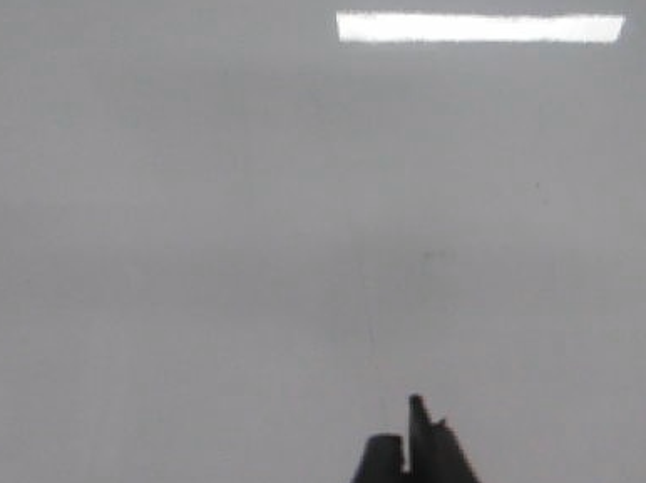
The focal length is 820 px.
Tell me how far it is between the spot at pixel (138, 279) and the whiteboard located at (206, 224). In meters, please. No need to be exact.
0.04
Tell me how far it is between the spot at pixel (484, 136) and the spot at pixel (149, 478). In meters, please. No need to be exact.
0.22
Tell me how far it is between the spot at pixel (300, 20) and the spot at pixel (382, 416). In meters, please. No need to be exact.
0.17
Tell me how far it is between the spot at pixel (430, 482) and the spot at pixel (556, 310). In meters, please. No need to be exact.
0.27
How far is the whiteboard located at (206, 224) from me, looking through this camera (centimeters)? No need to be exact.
36
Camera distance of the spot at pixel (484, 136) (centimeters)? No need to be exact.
34
